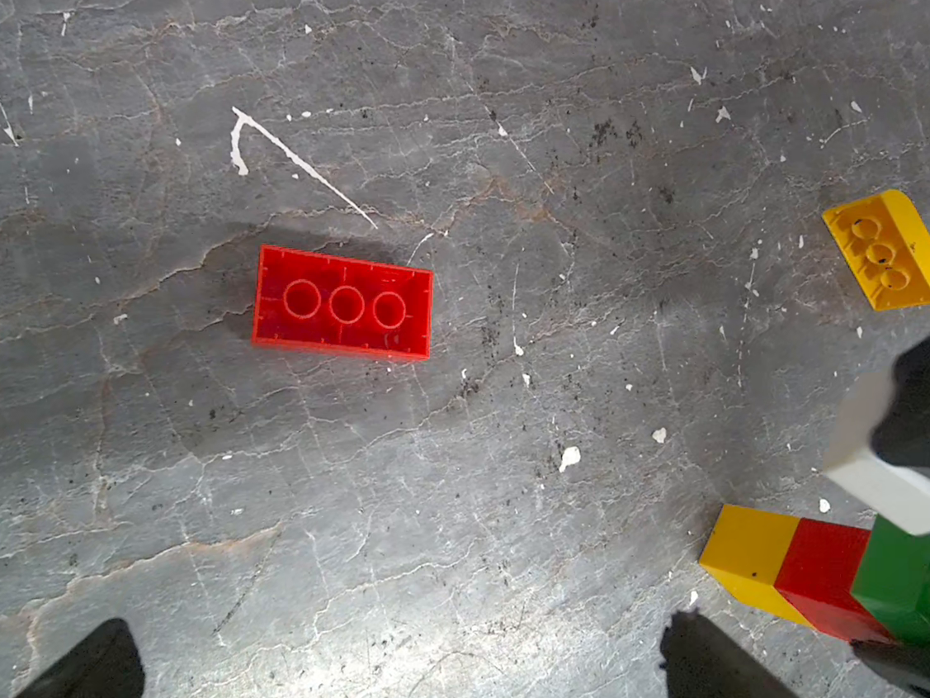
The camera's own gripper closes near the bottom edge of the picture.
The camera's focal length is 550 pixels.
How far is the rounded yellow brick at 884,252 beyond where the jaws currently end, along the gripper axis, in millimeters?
About 232 mm along the axis.
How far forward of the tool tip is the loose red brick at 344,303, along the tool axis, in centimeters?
Looks like 12.4 cm.
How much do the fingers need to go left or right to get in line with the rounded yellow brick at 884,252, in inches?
It's 10.5 in right.
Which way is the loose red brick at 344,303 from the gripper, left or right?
From what I can see, left.
